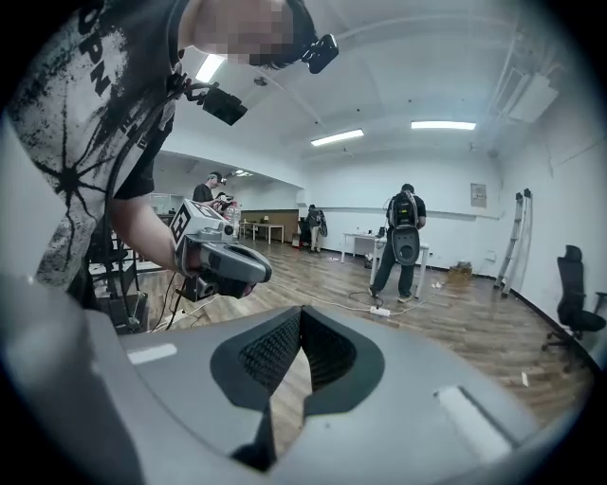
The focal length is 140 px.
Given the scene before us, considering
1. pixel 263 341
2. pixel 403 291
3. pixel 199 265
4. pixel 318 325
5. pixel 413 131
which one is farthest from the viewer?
pixel 413 131

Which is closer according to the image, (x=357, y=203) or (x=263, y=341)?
(x=263, y=341)

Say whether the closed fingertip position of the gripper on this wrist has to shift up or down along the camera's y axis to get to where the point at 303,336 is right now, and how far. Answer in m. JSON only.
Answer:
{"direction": "down", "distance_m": 0.023}

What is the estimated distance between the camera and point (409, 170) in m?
3.428

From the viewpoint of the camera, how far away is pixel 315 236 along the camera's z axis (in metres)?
4.949

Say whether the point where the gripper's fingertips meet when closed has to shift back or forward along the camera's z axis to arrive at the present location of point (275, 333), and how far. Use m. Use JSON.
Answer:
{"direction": "back", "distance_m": 0.034}

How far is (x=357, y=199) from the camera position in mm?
4341

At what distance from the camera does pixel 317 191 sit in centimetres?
501.0

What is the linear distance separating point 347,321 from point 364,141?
192.34 inches

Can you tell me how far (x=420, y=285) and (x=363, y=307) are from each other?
1.019 m

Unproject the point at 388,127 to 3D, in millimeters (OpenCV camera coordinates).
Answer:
(2143, -2812, 2832)

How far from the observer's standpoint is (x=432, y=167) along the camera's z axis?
3.069m

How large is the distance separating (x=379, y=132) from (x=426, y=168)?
66.96 inches

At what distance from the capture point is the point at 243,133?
315.2 cm

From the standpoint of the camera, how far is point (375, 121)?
2.733m

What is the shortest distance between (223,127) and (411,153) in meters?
5.152

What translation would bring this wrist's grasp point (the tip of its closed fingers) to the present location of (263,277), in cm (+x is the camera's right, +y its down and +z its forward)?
(-4.3, -0.4, 6.0)

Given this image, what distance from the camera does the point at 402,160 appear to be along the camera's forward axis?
3479 millimetres

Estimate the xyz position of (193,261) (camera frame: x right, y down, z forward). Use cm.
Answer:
(-16.8, 3.8, 18.2)

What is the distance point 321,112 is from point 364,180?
2389 mm

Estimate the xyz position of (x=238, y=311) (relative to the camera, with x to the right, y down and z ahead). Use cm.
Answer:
(-89.3, 100.5, 171.5)

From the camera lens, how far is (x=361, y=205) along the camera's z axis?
428.4cm

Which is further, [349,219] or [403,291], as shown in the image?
[349,219]

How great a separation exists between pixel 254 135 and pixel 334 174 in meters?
2.783

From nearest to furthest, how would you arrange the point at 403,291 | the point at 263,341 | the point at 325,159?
the point at 263,341 < the point at 403,291 < the point at 325,159

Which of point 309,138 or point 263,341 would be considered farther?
point 309,138

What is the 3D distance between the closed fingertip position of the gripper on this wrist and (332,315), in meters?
0.031
